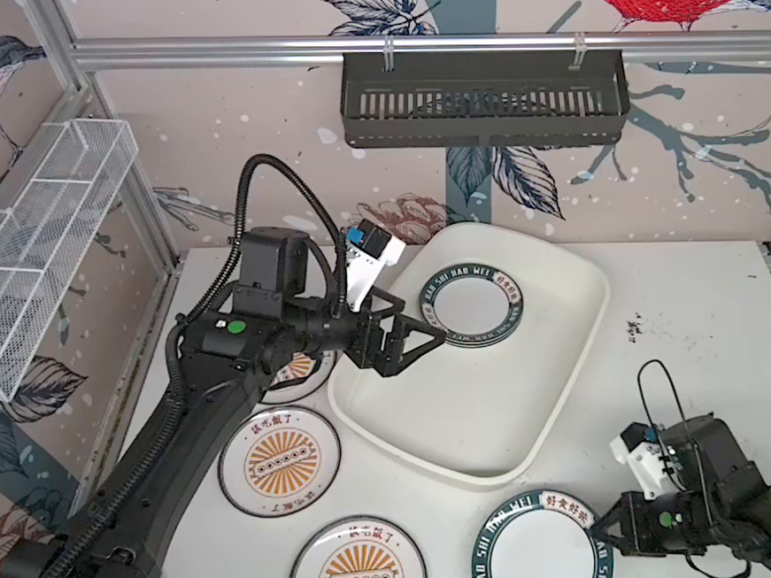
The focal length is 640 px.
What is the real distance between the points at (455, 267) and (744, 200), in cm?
55.7
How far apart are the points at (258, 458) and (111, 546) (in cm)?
54.4
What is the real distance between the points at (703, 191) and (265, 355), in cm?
91.8
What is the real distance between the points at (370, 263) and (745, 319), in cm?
76.2
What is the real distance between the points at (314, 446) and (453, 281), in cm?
38.3
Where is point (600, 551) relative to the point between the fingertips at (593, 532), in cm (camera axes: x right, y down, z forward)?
0.5, 1.7, -1.7
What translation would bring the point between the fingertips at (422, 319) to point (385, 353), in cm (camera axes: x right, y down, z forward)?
-3.6, 3.3, -8.7
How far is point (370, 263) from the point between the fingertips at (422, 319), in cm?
11.3
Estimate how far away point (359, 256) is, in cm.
67.0
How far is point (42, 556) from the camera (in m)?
0.416
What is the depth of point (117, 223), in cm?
113.7
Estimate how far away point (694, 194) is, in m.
1.188
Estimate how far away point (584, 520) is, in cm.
80.3
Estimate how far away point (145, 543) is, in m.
0.437
